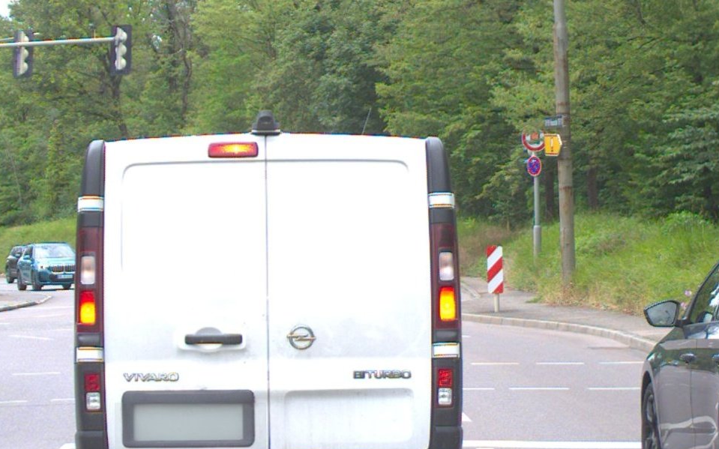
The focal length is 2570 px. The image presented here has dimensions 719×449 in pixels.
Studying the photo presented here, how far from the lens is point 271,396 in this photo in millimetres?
11818

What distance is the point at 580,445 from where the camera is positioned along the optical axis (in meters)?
17.8

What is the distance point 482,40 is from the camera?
249ft

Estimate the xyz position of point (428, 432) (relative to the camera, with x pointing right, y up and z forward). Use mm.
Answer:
(321, -960, 11930)

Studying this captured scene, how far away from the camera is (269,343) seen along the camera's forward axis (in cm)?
1188

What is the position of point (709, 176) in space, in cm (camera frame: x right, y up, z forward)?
(638, 87, 4699)

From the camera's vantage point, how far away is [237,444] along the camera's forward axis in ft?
38.8

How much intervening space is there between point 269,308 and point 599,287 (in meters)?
30.9

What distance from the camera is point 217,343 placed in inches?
465

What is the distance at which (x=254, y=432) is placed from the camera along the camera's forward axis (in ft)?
39.0

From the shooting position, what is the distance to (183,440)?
11702 mm

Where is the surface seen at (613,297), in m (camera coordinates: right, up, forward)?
(4.09, -1.16, 41.45)

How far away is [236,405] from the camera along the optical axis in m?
11.9
